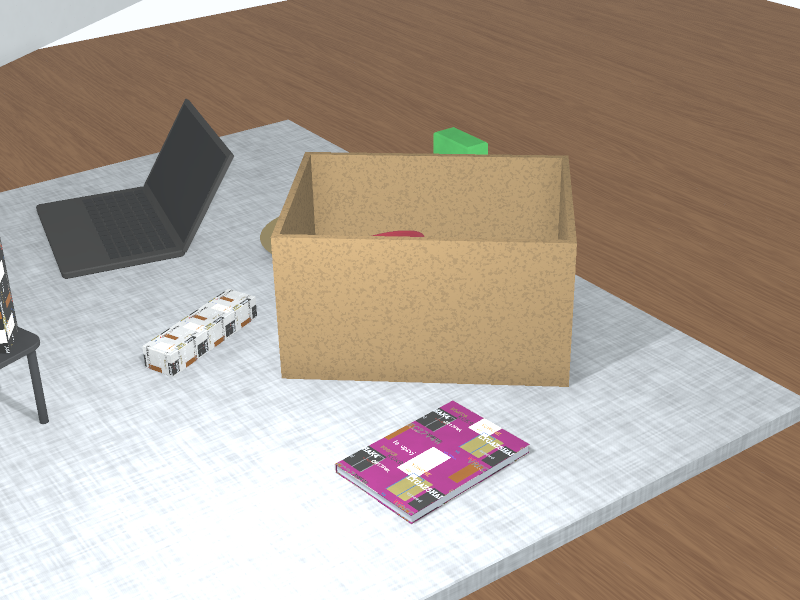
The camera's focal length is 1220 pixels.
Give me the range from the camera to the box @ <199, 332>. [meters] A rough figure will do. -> It's about 1.8 m away.
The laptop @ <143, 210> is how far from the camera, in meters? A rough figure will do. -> Roughly 2.2 m.
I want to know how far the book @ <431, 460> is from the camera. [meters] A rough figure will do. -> Its depth is about 1.5 m.
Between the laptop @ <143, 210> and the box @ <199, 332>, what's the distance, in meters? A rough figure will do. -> Roughly 0.5 m.
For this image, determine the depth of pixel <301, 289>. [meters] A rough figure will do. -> The camera is 1.6 m from pixel <301, 289>.
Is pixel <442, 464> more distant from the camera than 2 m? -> No.
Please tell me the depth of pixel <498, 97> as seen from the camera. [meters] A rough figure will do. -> That's 5.2 m.
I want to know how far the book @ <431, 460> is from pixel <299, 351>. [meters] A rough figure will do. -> Estimated: 0.3 m.
